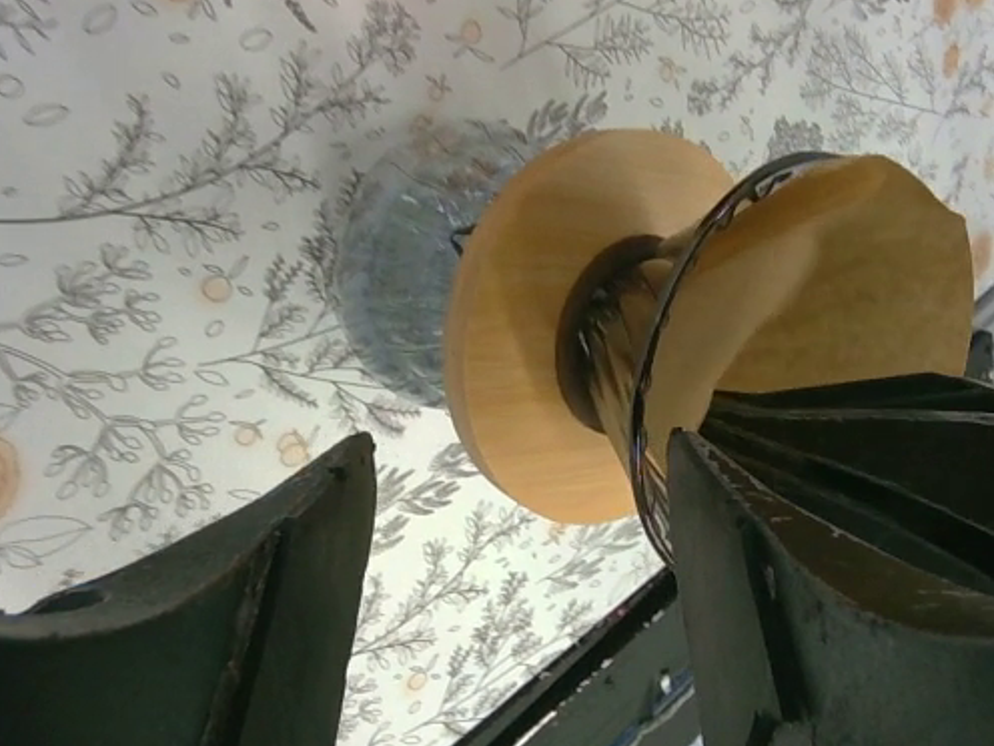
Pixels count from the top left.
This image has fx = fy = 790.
The sideways correction needed to align the end effector with the brown paper coffee filter at pixel x=834, y=281 is 3 inches right.
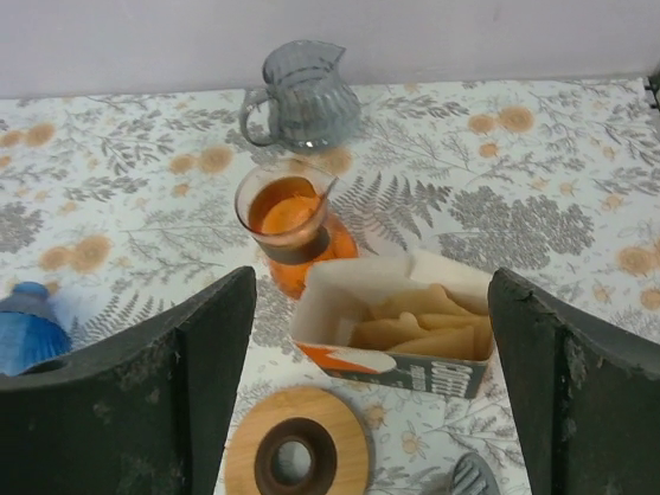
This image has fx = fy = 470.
The sideways correction needed to align the end effector with the wooden disc at pixel x=309, y=403 is 2 inches left.
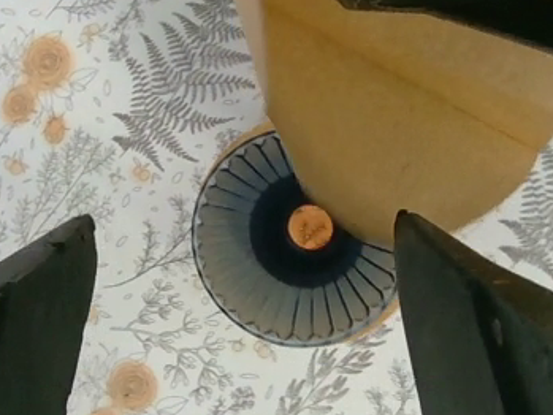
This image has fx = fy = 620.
The sideways correction needed to align the end effector with the brown paper coffee filter at pixel x=423, y=114 is 2 inches right.
